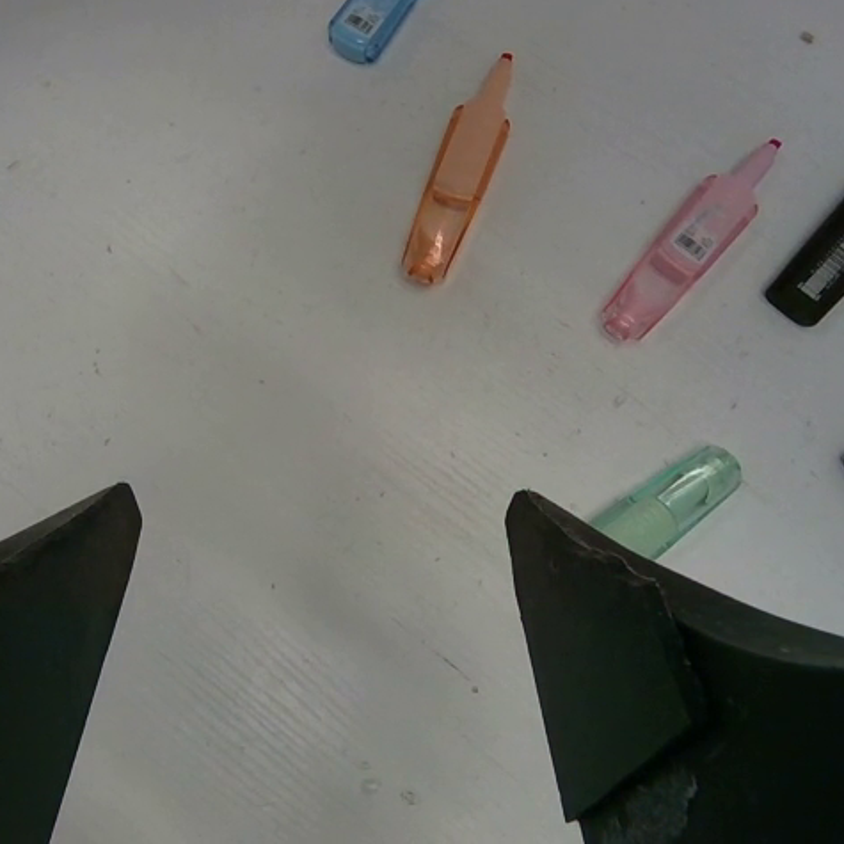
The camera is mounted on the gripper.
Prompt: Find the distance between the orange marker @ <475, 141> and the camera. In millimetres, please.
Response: 305

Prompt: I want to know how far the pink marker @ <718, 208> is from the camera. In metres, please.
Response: 0.292

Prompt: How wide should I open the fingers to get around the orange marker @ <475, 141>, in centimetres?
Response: 2.5

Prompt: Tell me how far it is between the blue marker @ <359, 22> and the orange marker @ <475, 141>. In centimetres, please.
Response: 8.0

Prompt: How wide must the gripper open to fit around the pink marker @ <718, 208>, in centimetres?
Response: 2.5

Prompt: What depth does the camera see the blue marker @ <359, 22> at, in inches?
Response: 12.5

